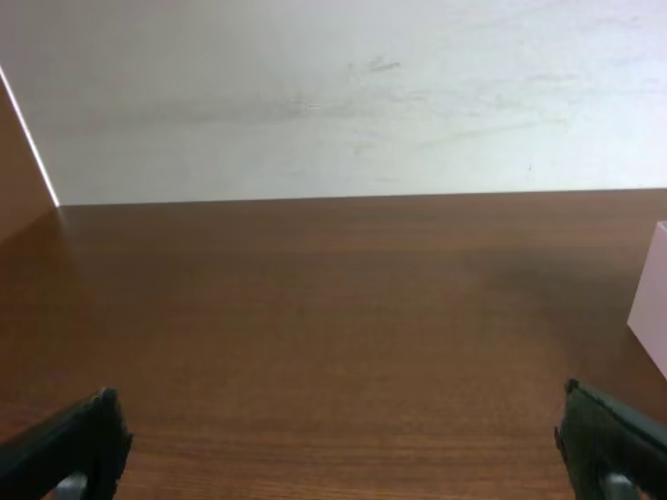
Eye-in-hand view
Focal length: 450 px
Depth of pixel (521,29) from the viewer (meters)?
It's about 0.502 m away.

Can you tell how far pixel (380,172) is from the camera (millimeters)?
Approximately 614 mm.

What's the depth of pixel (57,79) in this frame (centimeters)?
Depth: 62.0 cm.

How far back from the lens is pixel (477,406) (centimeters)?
It's 29.8 cm away.

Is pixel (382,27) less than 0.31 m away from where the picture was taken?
no

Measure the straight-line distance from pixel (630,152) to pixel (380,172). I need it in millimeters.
It comes to 314 mm.

